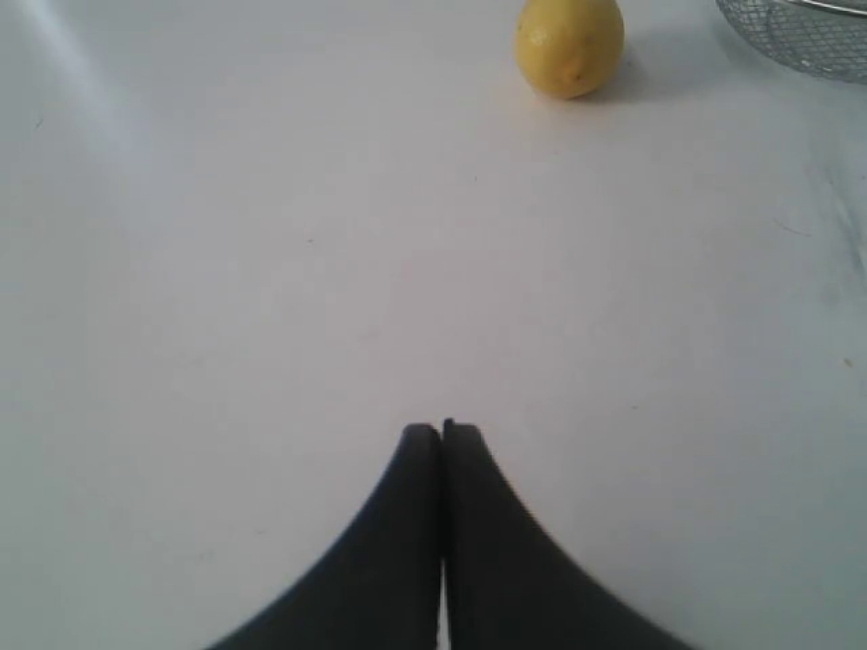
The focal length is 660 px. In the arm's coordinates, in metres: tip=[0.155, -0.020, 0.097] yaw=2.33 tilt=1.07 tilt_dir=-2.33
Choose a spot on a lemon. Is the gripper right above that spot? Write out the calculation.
Lemon: pixel (566, 39)
Going straight down, the gripper lands at: (473, 629)
Error right in the image ≈ 0.057 m
Error up in the image ≈ 0.248 m
Image right, in the arm's axes = (cos(yaw), sin(yaw)) = (cos(2.33), sin(2.33)) = (-0.688, 0.725)
Image up, in the arm's axes = (-sin(yaw), cos(yaw)) = (-0.725, -0.688)
Move = error right · image right + error up · image up = 0.057 · (-0.688, 0.725) + 0.248 · (-0.725, -0.688) = (-0.219, -0.129) m
Target = tip + move = (0.155, -0.020) + (-0.219, -0.129) = (-0.064, -0.149) m
Distance to move = √((-0.219)² + (-0.129)²) = 0.254 m
Lined up (within 0.02 m)? 0.254 ≥ 0.02, so no
